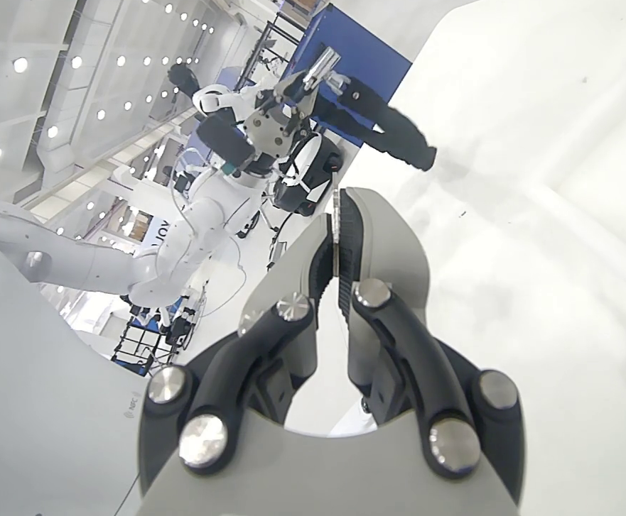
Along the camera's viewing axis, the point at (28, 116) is 443.1cm out.
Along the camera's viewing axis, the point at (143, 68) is 606.0cm out.
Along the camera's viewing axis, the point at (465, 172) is 46.8cm out.
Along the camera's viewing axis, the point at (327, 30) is 114.6cm out.
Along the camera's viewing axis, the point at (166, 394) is 7.9cm out.
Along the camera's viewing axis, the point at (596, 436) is 24.0cm out.
